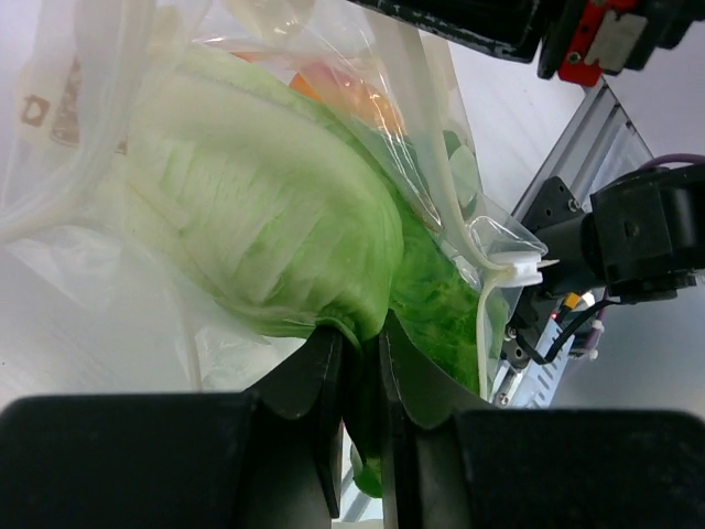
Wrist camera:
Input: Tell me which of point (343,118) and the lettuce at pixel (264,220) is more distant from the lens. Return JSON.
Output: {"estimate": "point (343,118)"}
